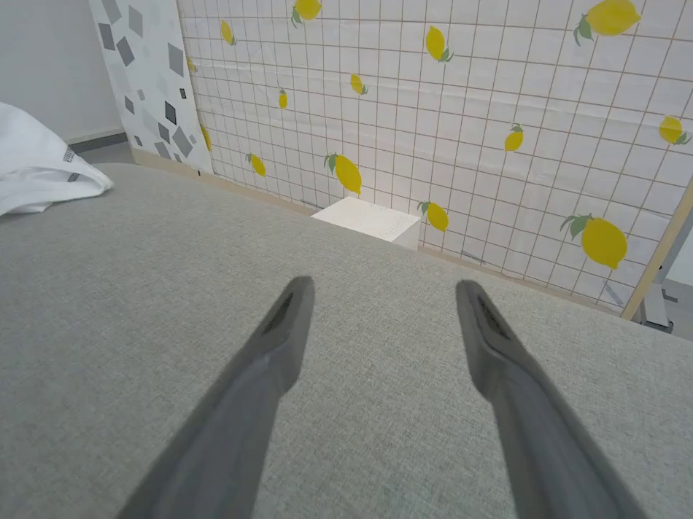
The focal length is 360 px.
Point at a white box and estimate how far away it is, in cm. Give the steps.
Location: (368, 219)
Endpoints: (329, 205), (419, 234)
Apparent size = √((419 − 329)² + (234 − 205)²) = 95 px
Physical size ≈ 23.5 cm
Distance = focal length × physical size ÷ apparent size = 360 × 23.5 ÷ 95 = 89.1 cm
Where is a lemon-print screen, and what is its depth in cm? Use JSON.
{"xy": [489, 103], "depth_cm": 67.1}
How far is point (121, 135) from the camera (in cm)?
174.8
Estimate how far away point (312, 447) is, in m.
0.158
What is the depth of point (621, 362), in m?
0.214
